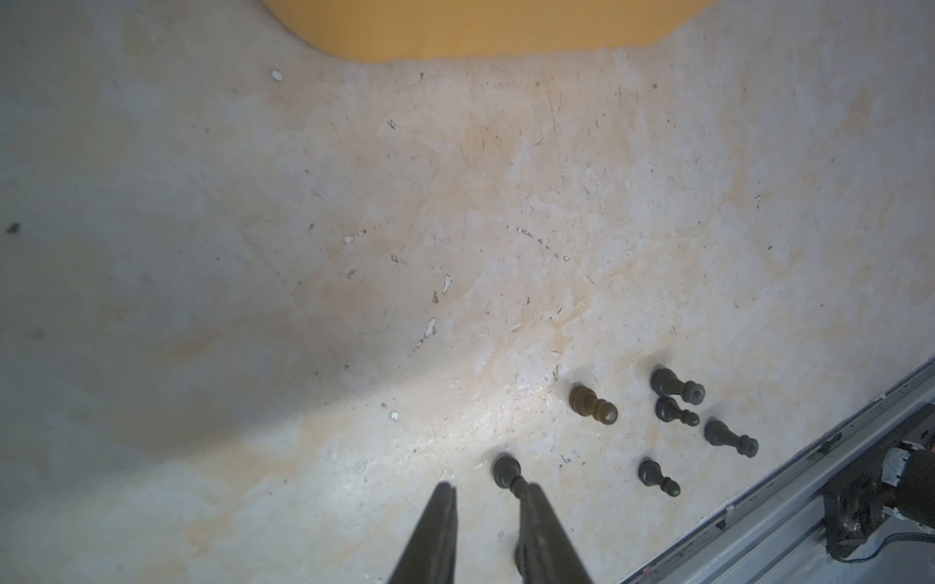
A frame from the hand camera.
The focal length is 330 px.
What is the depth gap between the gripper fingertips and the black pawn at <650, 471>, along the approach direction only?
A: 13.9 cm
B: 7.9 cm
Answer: B
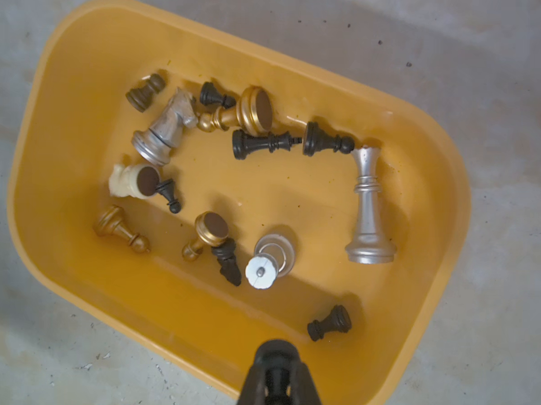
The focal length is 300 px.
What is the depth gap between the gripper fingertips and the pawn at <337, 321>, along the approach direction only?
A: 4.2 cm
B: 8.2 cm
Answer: B
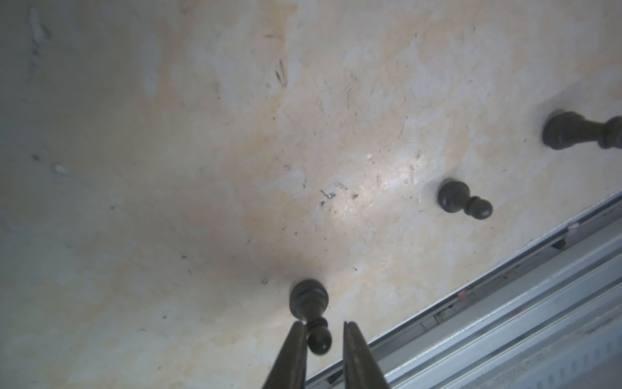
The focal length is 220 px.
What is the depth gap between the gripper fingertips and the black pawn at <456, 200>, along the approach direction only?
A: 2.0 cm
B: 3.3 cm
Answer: B
